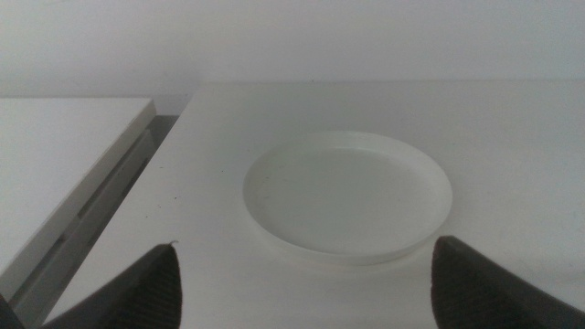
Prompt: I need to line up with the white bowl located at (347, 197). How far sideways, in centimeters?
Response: Around 4.8 cm right.

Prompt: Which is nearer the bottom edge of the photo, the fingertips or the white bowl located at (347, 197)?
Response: The fingertips are closer to the bottom edge than the white bowl located at (347, 197).

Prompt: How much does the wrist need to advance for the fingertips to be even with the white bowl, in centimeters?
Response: 24.6 cm from the fingertips.

